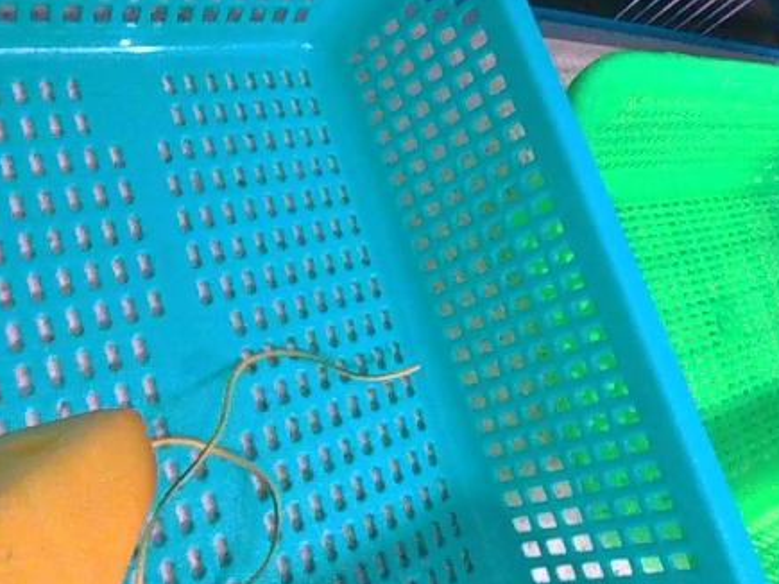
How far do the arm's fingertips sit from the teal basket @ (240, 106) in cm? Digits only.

25.2

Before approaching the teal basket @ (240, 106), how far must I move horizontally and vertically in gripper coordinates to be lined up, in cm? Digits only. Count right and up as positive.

[-11.4, -3.2]

